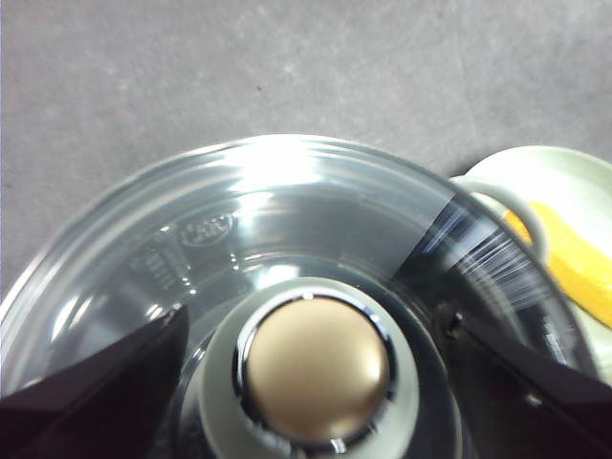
Input: Ranking the point at (x=543, y=28) and the knob at (x=316, y=359) by distance from the camera, which comes out farther?
Output: the point at (x=543, y=28)
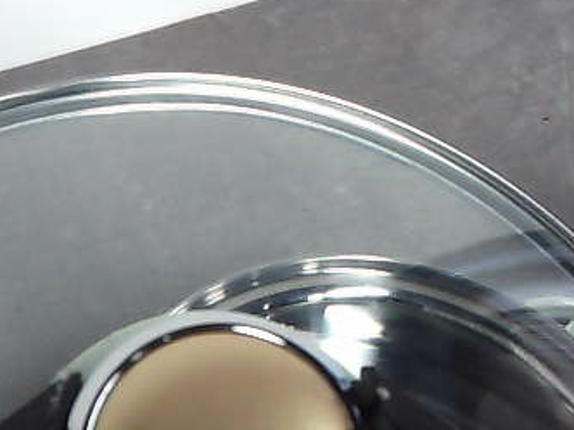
Input: Ranking the point at (x=519, y=42) and the point at (x=557, y=149) by distance from the camera, which comes out farther?
Output: the point at (x=519, y=42)
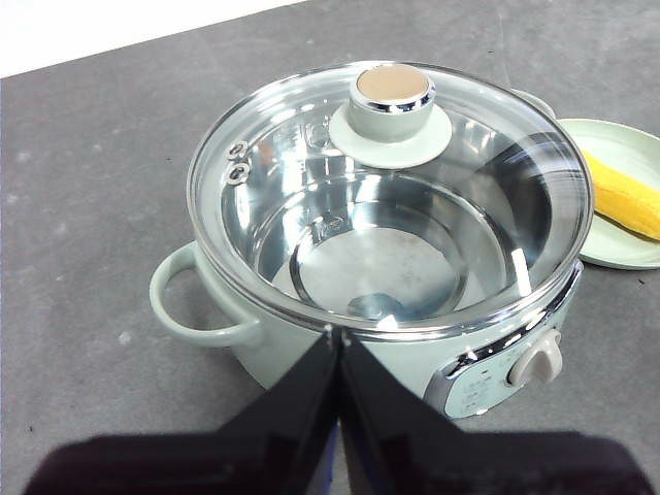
Input: Ranking the steamer at (x=259, y=352) and the point at (x=167, y=138) by distance from the camera, which comes out farther?
Output: the point at (x=167, y=138)
